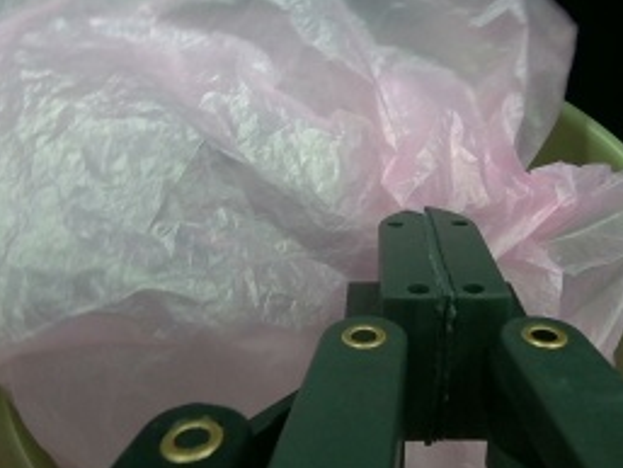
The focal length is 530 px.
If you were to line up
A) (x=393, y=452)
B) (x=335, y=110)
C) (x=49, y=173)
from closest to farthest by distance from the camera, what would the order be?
(x=393, y=452), (x=49, y=173), (x=335, y=110)

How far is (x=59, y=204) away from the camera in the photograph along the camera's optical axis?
124 millimetres

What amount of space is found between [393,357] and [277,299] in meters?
0.059

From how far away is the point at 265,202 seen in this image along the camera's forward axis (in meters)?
0.129

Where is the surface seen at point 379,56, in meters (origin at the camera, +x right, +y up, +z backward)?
(0.021, 0.055, -0.162)

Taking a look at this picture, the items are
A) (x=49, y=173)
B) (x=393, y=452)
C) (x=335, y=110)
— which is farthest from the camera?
(x=335, y=110)

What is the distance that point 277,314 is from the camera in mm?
122

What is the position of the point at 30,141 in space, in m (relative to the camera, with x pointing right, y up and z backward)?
(-0.064, 0.021, -0.131)

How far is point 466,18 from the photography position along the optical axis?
168mm

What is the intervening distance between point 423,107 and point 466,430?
0.098m

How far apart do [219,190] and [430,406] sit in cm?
7.3

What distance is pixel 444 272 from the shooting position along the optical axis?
8.6 centimetres

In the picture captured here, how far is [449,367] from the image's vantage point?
8.0 centimetres

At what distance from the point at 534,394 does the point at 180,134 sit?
104 mm

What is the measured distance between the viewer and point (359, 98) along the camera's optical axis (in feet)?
0.498

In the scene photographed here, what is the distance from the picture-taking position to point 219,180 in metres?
0.130

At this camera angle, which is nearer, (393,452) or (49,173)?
(393,452)

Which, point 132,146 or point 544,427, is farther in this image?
point 132,146

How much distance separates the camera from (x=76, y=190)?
0.415 feet

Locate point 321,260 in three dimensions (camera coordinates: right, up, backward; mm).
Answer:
(3, -6, -126)

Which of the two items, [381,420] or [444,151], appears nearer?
[381,420]

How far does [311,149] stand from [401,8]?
67 mm
